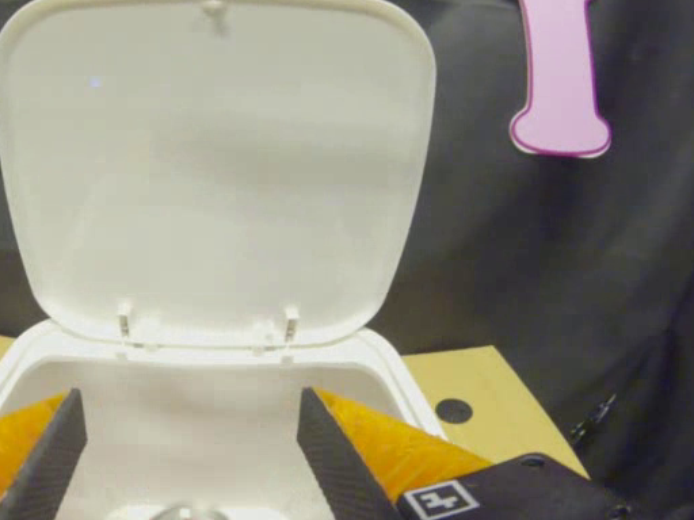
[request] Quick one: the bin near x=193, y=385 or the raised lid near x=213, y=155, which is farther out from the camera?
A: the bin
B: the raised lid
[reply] A
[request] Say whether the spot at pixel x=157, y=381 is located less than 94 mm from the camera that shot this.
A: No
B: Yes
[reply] A
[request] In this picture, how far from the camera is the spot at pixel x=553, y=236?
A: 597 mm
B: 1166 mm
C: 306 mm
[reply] A
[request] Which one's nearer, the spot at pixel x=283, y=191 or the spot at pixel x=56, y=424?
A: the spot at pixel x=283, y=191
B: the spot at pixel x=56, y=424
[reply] B
